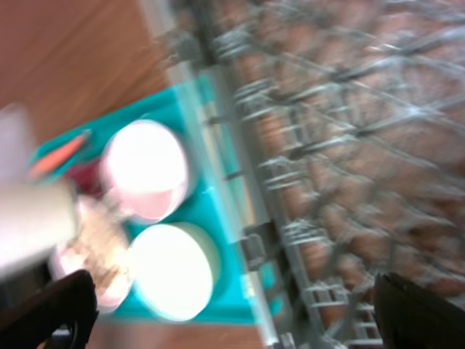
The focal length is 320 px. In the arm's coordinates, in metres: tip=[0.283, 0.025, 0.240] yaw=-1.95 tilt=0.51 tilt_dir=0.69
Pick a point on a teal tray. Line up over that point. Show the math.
Teal tray: pixel (201, 211)
Spot straight below the gripper: (343, 167)
Gap right in the picture ~ -0.171 m
Gap up in the picture ~ -0.075 m
Picture right, in the arm's axes = (cos(yaw), sin(yaw)) = (cos(-1.95), sin(-1.95)) = (-0.370, -0.929)
Picture up, in the arm's axes = (-sin(yaw), cos(yaw)) = (0.929, -0.370)
Move = gap right * picture right + gap up * picture up = -0.171 * (-0.370, -0.929) + (-0.075) * (0.929, -0.370) = (-0.006, 0.187) m
Goal = tip + move = (0.283, 0.025) + (-0.006, 0.187) = (0.277, 0.212) m
Distance to move = sqrt((-0.006)**2 + 0.187**2) = 0.187 m
Lined up before the move (within 0.02 m)? 0.187 >= 0.02, so no
